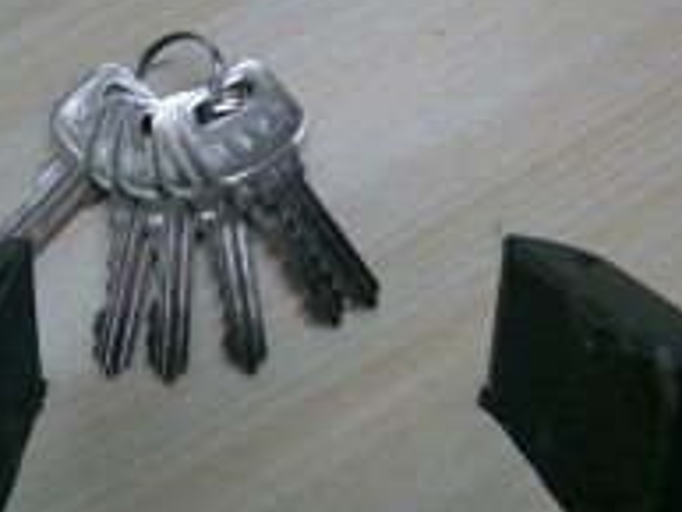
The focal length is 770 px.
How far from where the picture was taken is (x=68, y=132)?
144 mm

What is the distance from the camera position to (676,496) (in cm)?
7.5

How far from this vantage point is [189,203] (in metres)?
0.14

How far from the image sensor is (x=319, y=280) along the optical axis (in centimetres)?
14.5

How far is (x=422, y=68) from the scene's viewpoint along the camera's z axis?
0.535 ft

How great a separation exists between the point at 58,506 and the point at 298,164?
0.250 feet

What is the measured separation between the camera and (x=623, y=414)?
0.08 meters

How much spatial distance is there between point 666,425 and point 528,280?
25 mm

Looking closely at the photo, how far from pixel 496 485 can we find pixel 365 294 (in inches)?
1.59

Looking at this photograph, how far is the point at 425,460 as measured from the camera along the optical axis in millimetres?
142

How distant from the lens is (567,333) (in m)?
0.09

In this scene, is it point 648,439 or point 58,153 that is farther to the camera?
point 58,153

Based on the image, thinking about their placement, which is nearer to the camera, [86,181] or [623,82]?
[86,181]

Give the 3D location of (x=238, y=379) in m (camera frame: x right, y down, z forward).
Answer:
(-0.019, 0.022, 0.139)

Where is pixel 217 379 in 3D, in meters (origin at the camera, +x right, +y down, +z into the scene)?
(-0.023, 0.022, 0.138)

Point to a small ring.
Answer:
[181,51]

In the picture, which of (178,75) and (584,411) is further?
(178,75)

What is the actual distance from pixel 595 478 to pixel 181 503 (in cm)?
7.4
